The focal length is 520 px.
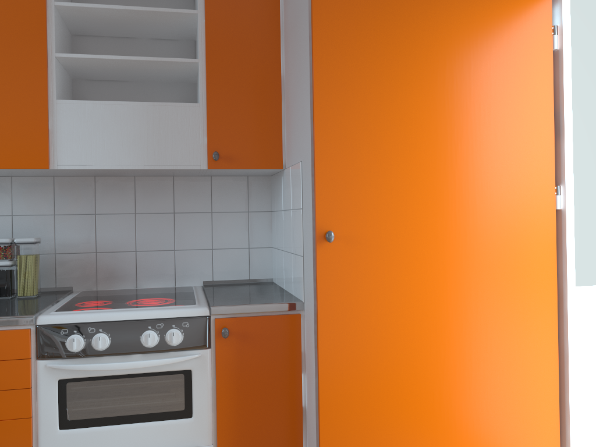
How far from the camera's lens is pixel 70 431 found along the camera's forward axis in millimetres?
1847

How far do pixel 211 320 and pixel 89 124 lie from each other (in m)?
0.98

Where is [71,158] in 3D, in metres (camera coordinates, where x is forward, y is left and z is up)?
(2.16, 0.88, 0.25)

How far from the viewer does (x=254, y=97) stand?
230 centimetres

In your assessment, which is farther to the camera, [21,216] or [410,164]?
[21,216]

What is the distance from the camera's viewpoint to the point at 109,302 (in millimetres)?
2092

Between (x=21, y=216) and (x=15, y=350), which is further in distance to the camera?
(x=21, y=216)

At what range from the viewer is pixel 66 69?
7.65 feet

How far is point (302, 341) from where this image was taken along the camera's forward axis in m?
2.03

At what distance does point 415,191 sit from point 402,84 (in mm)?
377

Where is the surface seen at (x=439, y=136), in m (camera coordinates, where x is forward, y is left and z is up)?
(1.81, -0.55, 0.29)

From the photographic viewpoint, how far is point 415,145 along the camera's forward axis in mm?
1805

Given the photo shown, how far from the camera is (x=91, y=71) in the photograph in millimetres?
2366

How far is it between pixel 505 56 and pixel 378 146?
572 millimetres

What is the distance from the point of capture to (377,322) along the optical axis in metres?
1.79

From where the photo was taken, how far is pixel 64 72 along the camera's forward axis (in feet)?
7.63

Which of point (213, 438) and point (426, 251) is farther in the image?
point (213, 438)

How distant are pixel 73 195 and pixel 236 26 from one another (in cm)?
111

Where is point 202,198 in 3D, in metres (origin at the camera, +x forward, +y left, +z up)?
(2.61, 0.41, 0.10)

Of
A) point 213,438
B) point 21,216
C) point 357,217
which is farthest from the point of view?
point 21,216

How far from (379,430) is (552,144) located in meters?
1.19

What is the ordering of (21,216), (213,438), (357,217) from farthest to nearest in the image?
(21,216) → (213,438) → (357,217)

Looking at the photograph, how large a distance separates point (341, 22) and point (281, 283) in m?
1.20
